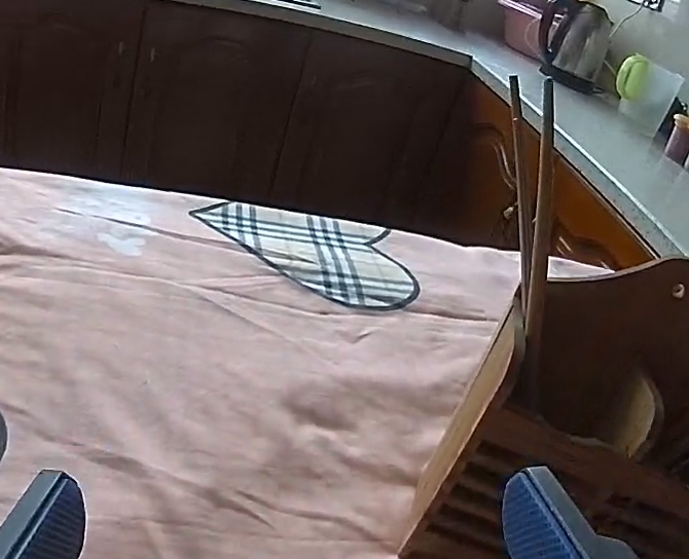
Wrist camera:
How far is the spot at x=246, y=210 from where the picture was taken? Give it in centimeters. About 57 centimeters from the camera.
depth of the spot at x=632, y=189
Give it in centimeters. Roughly 92 centimeters from the viewpoint.
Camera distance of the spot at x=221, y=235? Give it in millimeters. The spot at x=221, y=235 sits about 522 millimeters away.
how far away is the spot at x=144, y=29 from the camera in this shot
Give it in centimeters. That's 125 centimeters.
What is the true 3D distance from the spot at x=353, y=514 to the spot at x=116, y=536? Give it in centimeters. My estimate is 13 centimeters.
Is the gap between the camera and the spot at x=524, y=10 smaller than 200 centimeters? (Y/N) Y
